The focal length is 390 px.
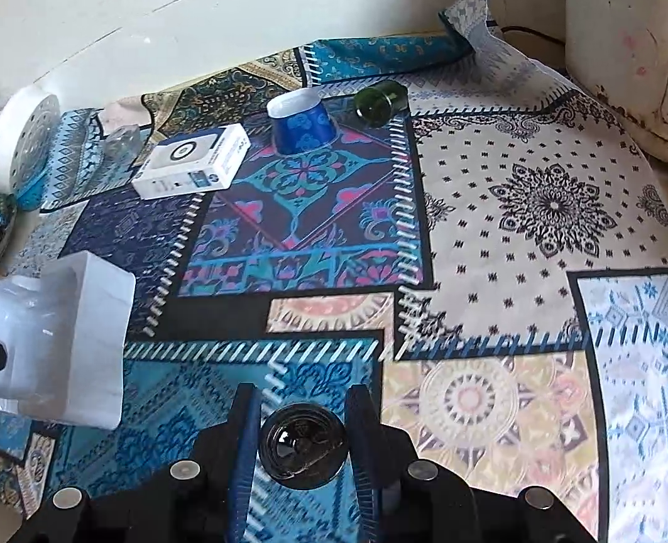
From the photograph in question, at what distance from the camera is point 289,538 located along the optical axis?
0.171 m

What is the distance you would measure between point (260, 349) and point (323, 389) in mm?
53

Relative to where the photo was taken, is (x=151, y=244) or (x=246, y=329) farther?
(x=151, y=244)

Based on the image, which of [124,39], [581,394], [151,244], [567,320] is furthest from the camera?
[124,39]

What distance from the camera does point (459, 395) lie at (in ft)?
0.658

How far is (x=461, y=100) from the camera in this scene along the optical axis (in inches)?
14.56

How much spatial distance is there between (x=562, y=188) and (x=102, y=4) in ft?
1.917

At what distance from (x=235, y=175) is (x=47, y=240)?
290 millimetres

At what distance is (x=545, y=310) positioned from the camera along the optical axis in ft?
0.712

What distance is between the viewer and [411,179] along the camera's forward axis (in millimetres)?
311

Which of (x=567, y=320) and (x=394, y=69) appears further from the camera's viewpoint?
(x=394, y=69)

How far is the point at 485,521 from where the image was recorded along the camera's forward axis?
0.060 m

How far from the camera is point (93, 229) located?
0.390 meters

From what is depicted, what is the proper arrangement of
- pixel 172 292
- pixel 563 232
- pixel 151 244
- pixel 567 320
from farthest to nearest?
pixel 151 244 > pixel 172 292 > pixel 563 232 > pixel 567 320

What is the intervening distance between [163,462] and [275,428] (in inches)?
6.06

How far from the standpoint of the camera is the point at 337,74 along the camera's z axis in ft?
1.484

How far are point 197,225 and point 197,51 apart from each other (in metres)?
0.285

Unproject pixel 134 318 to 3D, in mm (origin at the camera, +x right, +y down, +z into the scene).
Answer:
(-165, 37, 289)

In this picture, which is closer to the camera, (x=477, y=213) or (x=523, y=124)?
(x=477, y=213)

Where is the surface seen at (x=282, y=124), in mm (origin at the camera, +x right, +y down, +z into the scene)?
(-46, -140, 347)

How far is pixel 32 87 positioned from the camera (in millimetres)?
401

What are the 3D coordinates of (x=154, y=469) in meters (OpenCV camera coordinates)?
(-0.114, 0.127, 0.207)

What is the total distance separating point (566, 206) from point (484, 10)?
0.186 metres
